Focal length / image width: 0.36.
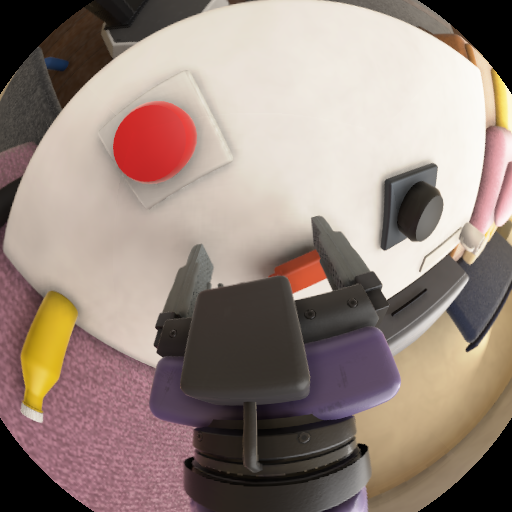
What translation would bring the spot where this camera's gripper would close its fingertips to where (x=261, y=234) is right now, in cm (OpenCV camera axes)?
(0.3, -1.2, 3.4)

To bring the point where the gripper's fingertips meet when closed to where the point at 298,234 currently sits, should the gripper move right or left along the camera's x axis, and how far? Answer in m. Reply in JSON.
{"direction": "right", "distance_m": 0.046}

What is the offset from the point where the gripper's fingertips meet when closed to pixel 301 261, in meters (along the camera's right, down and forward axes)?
(0.046, 0.017, 0.031)

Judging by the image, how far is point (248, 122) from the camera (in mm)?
120

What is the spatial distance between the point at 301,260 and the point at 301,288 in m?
0.037

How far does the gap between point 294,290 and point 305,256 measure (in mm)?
43

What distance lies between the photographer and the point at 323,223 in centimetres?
13.0

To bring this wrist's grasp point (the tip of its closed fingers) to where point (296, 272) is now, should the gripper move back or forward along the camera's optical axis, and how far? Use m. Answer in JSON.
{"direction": "forward", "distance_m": 0.028}

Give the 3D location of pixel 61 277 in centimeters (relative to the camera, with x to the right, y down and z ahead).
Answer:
(-29.3, 3.2, 16.1)

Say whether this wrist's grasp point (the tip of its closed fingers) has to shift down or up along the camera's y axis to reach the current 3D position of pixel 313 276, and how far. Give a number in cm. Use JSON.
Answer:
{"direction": "down", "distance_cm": 3.4}

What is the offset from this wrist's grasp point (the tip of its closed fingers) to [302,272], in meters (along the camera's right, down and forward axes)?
(0.047, 0.029, 0.030)

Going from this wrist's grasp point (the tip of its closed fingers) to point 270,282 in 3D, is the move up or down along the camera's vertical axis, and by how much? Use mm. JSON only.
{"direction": "down", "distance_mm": 19}

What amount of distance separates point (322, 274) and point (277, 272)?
5.9 cm

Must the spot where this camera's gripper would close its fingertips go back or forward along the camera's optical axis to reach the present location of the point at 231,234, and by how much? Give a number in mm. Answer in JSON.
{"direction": "forward", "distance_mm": 27}

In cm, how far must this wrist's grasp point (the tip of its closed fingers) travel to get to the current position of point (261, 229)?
3.4

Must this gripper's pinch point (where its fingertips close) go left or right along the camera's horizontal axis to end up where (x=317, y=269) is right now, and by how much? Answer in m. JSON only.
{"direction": "right", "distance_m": 0.064}

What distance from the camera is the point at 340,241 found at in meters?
0.109

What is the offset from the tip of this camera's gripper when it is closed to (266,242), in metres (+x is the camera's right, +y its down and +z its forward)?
(0.009, -0.004, 0.042)

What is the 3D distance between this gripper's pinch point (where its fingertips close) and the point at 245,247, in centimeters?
4.3

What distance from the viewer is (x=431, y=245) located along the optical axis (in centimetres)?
29.6
